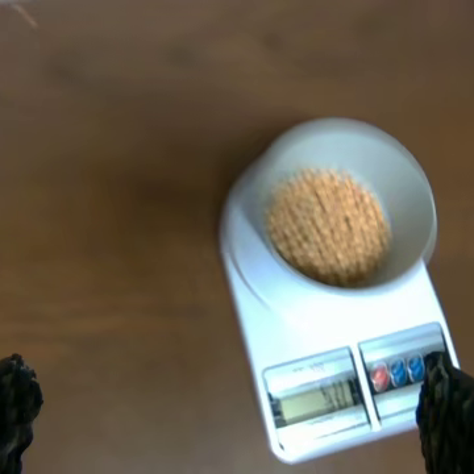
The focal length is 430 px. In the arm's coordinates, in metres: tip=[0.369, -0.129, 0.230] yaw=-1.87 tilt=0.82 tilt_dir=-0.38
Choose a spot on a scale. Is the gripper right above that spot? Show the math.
Scale: at (339, 341)
Spot straight below the gripper: (202, 394)
Gap right in the picture ≈ 0.098 m
Gap up in the picture ≈ 0.036 m
Picture right, in the arm's axes = (cos(yaw), sin(yaw)) = (cos(-1.87), sin(-1.87)) = (-0.295, -0.956)
Picture up, in the arm's axes = (-sin(yaw), cos(yaw)) = (0.956, -0.295)
Move = gap right * picture right + gap up * picture up = 0.098 * (-0.295, -0.956) + 0.036 * (0.956, -0.295) = (0.006, -0.104) m
Goal = tip + move = (0.369, -0.129) + (0.006, -0.104) = (0.375, -0.233) m
Distance to move = sqrt(0.006^2 + (-0.104)^2) = 0.104 m
Lined up (within 0.02 m)? 0.104 >= 0.02, so no
